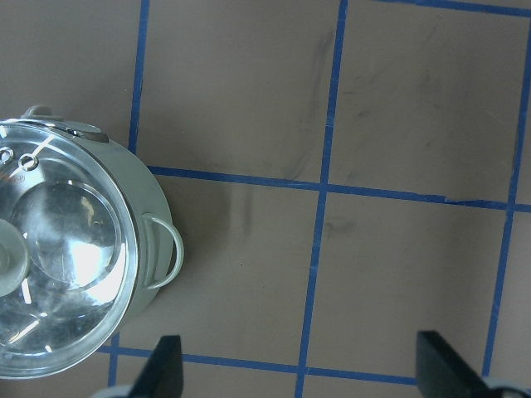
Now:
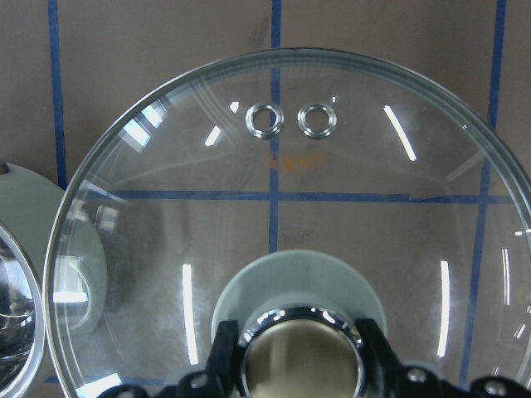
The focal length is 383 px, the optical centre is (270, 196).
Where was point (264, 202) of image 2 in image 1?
[314, 192]
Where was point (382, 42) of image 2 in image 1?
[430, 61]
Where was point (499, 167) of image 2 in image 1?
out of view
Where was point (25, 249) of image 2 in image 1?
[122, 198]
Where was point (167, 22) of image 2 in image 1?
[244, 26]
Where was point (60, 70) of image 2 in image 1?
[144, 58]
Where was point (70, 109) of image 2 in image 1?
[148, 93]
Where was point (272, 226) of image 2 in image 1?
[319, 215]
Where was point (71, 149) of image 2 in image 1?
[144, 129]
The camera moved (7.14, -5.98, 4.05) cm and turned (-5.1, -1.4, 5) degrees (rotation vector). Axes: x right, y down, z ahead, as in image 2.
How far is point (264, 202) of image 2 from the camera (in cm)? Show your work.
In image 1: (314, 192)
Lens distortion: small
Corrected for the turn = (314, 192) rotated by (5.1, 1.4, -5) degrees = (322, 153)
Disparity in x = 322 - 264 = 58 px
Pixels from centre = 322 - 270 = 52 px
Depth = (focal length * move right - pixels from centre * move ahead) / disparity = (383 * 7.14 - 52 * 4.05) / 58 = (2734.62 - 210.6) / 58 = 2524.02 / 58 = 43.5 cm
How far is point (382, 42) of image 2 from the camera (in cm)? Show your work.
In image 1: (430, 61)
Lens distortion: small
Corrected for the turn = (430, 61) rotated by (5.1, 1.4, -5) degrees = (433, 5)
Disparity in x = 433 - 382 = 51 px
Pixels from centre = 433 - 270 = 163 px
Depth = (focal length * move right - pixels from centre * move ahead) / disparity = (383 * 7.14 - 163 * 4.05) / 51 = (2734.62 - 660.15) / 51 = 2074.47 / 51 = 40.7 cm
